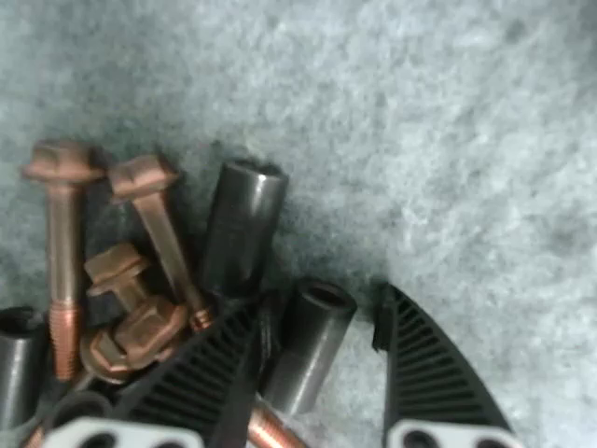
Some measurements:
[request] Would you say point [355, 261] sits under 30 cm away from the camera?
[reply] Yes
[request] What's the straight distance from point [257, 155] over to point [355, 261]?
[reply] It's about 3.5 cm.
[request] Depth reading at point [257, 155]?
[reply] Roughly 9.8 cm from the viewpoint.
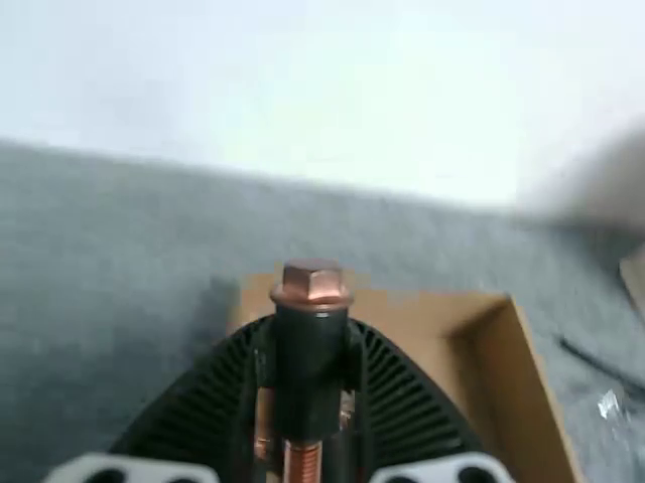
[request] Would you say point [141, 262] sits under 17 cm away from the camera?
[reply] No
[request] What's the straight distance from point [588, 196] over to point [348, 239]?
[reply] It's about 19.9 cm.
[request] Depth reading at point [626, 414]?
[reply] Roughly 27.6 cm from the viewpoint.
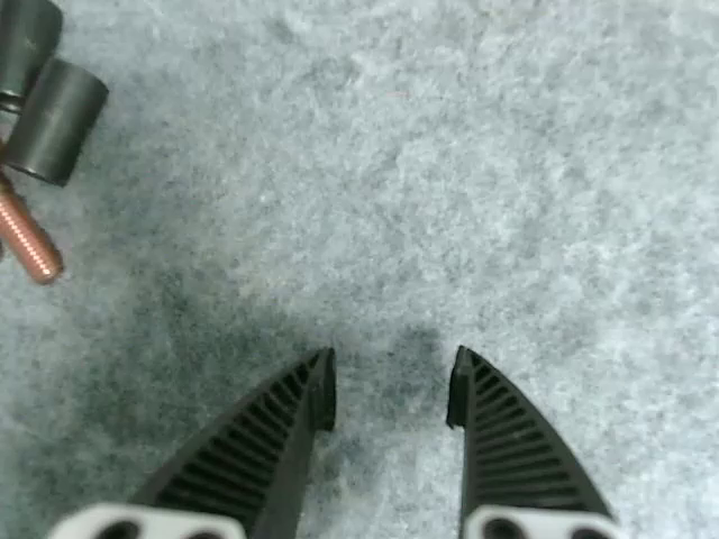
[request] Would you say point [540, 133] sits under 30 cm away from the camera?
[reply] Yes
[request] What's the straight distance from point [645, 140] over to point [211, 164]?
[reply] It's about 11.9 cm.
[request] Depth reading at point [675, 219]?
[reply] Roughly 13.2 cm from the viewpoint.
